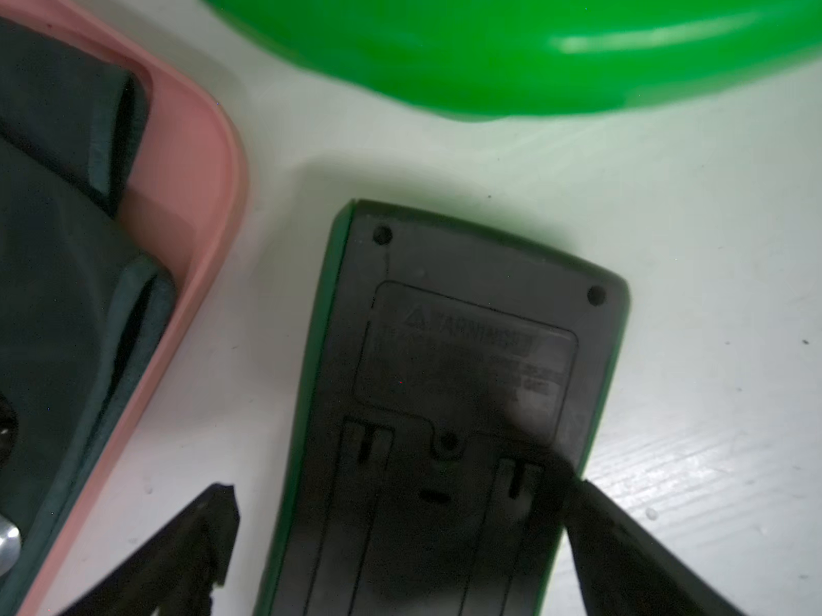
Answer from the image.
Work out how far the gripper fingertips are from the pink tray near [210, 214]. In inches, please. Answer in JSON.
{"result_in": 4.4}
Robot: what's my move to the dark cloth near [19, 241] in my own frame, on all axes? In inches, please. Answer in JSON. Count right and up and forward as positive.
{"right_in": -5.5, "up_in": 1.9, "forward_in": 2.4}
The multimeter near [457, 372] right of the gripper? Answer in JSON.
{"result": true}
How far in the gripper's pointing direction does the multimeter near [457, 372] lie beyond the fingertips? In inches, please. Answer in JSON.
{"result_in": 0.4}
